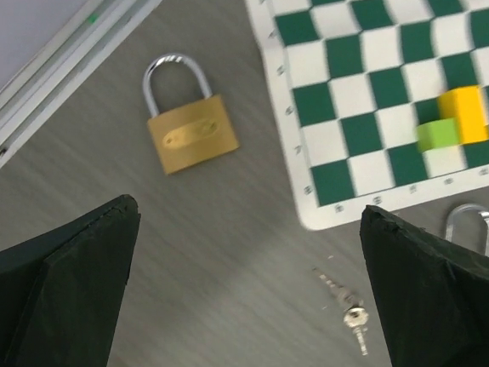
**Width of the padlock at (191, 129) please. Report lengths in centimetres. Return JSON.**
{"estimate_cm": 6.3}

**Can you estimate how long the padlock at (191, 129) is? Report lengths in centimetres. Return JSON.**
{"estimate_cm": 10.4}

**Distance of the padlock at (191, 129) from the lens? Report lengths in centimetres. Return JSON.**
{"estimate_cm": 31.2}

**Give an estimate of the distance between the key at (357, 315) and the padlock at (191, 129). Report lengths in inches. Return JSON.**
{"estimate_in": 8.7}

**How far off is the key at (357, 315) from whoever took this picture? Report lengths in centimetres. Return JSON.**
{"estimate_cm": 33.1}

